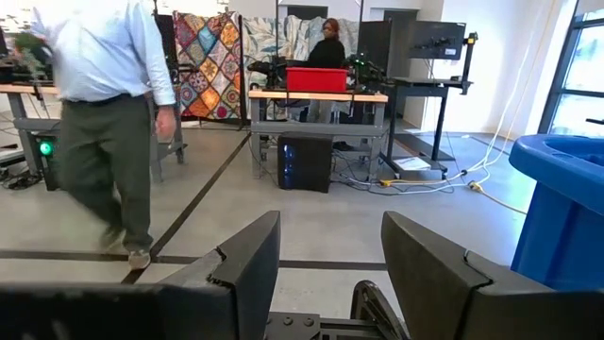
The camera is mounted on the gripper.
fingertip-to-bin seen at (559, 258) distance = 0.20 m
